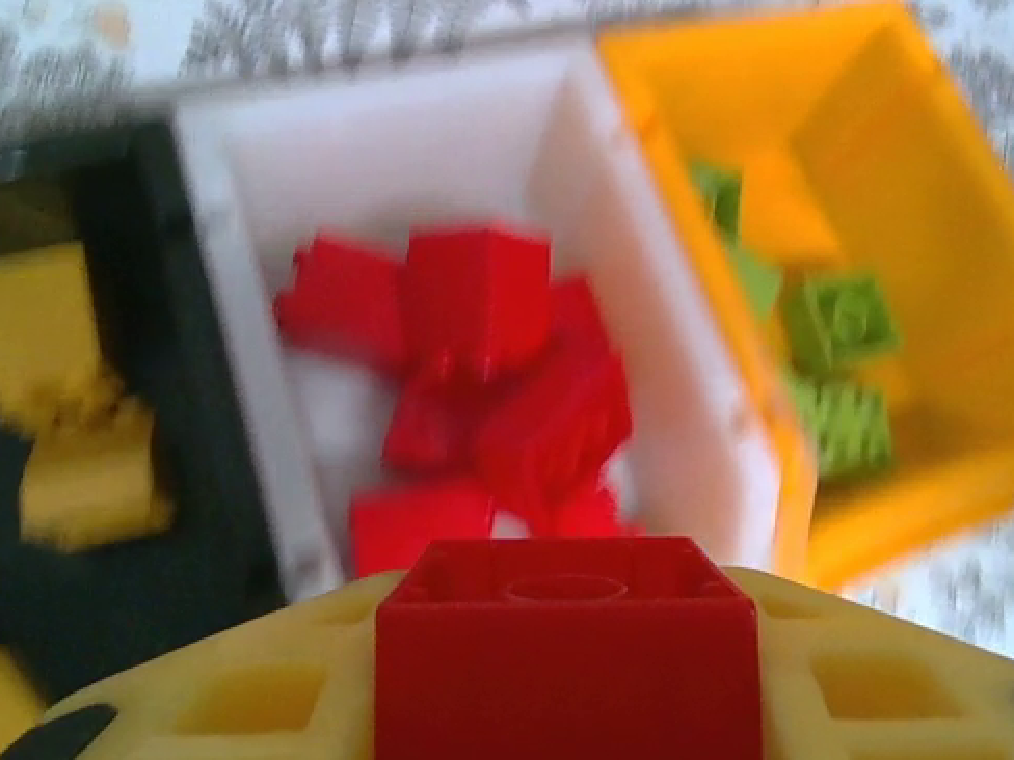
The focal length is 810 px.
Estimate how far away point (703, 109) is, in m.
0.29
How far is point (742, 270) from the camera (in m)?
0.28
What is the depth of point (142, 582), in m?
0.23
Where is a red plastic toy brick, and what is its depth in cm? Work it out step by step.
Position in the image: (568, 646)
Edge pixels: (375, 672), (759, 672)
Size in pixels = 759 − 375 = 384 px
True size ≈ 3.0 cm
Distance = focal length × true size / size in pixels = 810 × 3.0 / 384 = 6.3 cm
